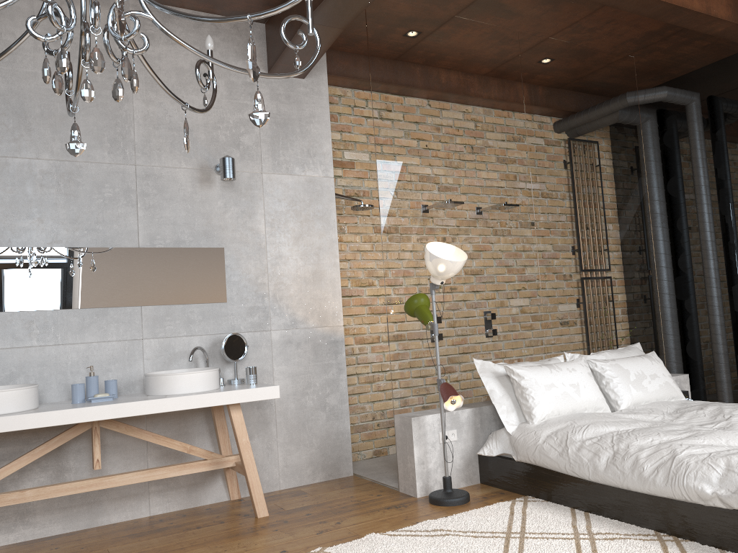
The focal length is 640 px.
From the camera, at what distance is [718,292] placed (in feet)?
19.3

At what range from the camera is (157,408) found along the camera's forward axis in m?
3.53

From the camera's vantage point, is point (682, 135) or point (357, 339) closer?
point (357, 339)

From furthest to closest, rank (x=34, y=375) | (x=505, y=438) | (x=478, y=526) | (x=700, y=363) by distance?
(x=700, y=363)
(x=505, y=438)
(x=34, y=375)
(x=478, y=526)

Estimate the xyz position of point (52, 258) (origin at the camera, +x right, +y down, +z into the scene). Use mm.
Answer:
(-1906, -106, 3854)

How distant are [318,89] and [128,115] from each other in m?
1.43

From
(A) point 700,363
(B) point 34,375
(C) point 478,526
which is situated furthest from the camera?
(A) point 700,363

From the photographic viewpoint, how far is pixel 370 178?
5.53 m

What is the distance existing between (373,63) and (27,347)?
2.85 m

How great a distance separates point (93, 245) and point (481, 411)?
2.72 meters

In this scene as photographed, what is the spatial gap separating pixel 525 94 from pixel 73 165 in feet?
11.0

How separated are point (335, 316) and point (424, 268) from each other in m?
0.80

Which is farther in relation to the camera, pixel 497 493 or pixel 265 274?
pixel 265 274

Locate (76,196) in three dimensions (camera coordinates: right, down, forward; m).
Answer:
(-1.81, -0.49, 3.96)

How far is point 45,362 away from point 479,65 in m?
3.64

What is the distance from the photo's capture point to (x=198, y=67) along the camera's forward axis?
2492 millimetres

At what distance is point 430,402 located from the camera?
4349mm

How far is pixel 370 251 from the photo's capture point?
5.47 m

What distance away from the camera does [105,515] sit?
12.7ft

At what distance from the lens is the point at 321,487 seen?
440cm

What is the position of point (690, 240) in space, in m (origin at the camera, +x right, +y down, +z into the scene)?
(3.19, -0.36, 6.34)

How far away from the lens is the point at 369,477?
4.61 m

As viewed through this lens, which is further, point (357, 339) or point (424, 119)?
point (357, 339)
